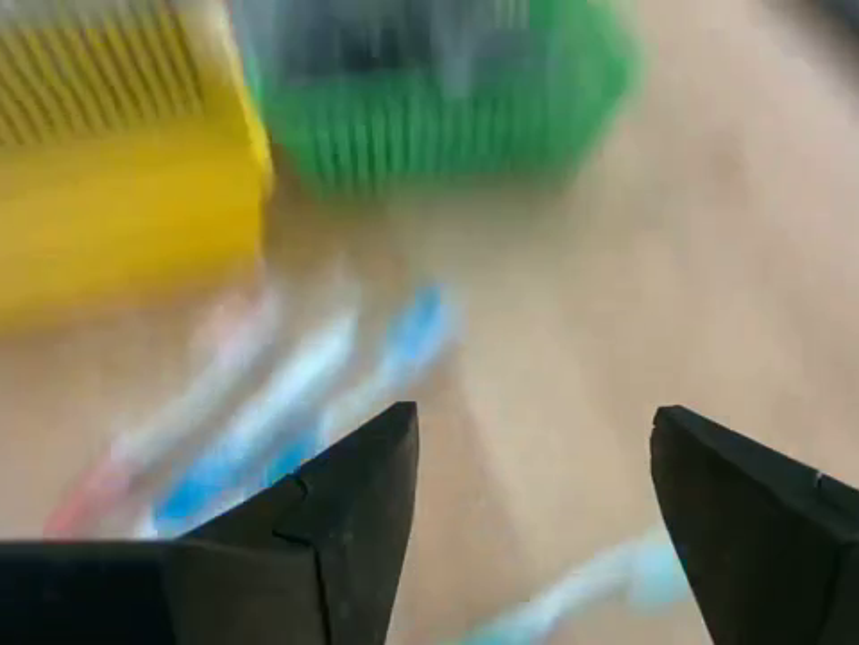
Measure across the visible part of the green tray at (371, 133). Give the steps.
True size ≈ 14.6 cm
Edge pixels: (288, 159), (630, 64)
Size in the image = √((630 − 288)² + (159 − 64)²) = 355 px
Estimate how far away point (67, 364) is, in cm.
21.4
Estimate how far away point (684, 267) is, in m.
0.263
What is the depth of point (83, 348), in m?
0.218
